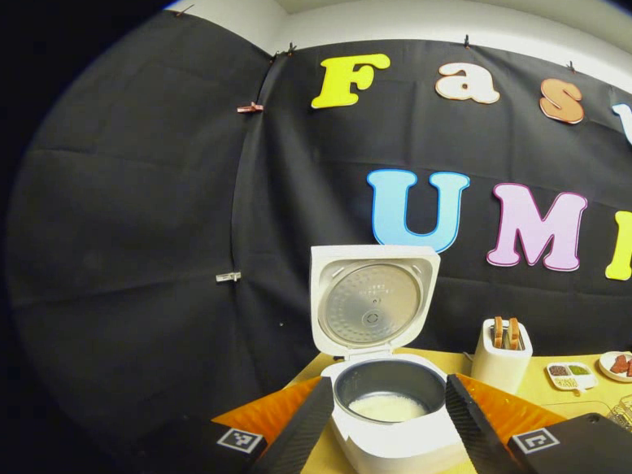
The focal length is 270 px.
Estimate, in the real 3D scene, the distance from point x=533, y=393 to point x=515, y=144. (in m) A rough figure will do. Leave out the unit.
0.86
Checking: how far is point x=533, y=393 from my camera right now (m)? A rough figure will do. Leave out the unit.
0.36
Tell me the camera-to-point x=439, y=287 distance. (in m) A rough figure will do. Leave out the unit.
0.74
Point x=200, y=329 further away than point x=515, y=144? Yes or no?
Yes.
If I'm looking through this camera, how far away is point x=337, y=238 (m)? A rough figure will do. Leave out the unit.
0.90
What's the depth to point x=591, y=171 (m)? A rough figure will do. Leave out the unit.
0.46
